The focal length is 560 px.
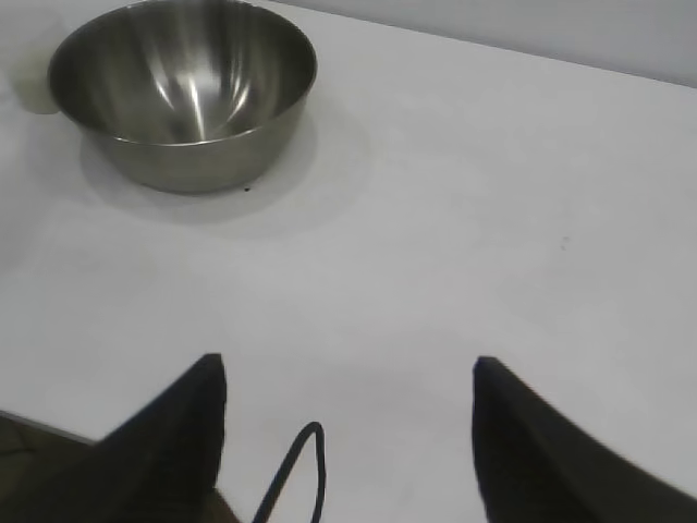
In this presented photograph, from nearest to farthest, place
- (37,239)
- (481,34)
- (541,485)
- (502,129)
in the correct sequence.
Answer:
(541,485), (37,239), (502,129), (481,34)

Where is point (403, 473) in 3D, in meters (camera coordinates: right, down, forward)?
(0.030, 0.129, 0.324)

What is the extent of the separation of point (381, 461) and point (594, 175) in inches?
12.86

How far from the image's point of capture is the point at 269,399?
35.0 cm

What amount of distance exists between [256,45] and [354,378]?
331mm

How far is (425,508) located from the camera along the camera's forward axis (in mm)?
313

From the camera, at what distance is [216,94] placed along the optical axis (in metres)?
0.538

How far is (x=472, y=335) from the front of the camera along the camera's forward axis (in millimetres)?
388

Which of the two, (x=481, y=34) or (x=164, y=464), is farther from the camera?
(x=481, y=34)

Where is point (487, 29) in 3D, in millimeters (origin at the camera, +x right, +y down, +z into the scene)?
(163, -265, 678)

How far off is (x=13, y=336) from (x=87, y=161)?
0.174 metres

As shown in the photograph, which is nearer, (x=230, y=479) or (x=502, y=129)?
(x=230, y=479)

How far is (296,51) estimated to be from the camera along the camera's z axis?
491 millimetres

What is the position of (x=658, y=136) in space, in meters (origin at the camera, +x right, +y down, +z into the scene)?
(0.297, -0.109, 0.547)

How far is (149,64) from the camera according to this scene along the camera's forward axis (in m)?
0.516

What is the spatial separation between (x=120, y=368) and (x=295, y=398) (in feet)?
0.374

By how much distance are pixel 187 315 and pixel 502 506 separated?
0.319 meters

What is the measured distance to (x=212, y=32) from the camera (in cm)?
52.8

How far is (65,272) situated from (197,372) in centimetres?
34.5

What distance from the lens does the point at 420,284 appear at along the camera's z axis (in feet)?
1.360

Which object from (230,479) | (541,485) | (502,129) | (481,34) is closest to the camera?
(541,485)

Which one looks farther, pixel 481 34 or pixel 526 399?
pixel 481 34

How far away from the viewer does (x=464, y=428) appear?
34.4 centimetres
